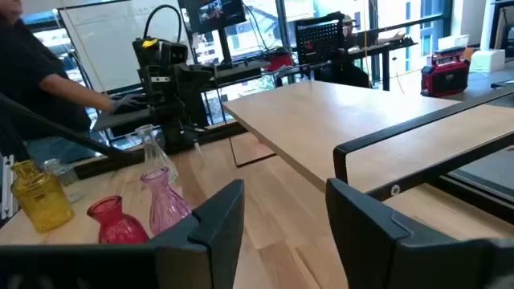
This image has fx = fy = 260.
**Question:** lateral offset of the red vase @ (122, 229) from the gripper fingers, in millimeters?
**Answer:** 171 mm to the left.

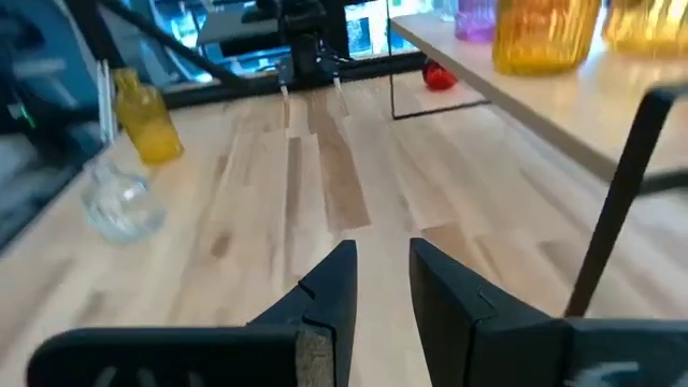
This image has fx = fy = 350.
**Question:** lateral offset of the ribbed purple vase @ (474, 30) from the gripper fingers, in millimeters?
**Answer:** 100 mm to the right.

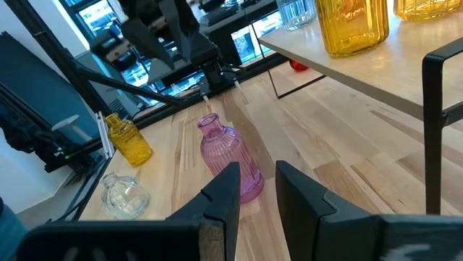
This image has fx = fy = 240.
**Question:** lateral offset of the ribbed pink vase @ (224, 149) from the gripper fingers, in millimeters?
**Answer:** 25 mm to the left.

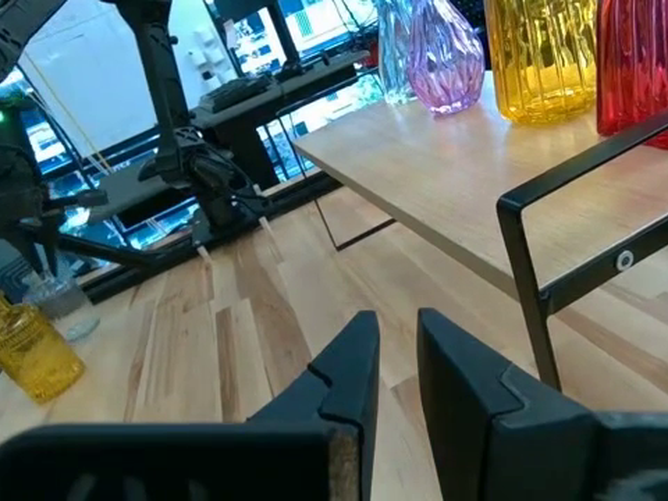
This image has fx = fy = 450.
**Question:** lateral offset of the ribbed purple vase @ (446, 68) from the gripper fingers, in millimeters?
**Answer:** 61 mm to the right.

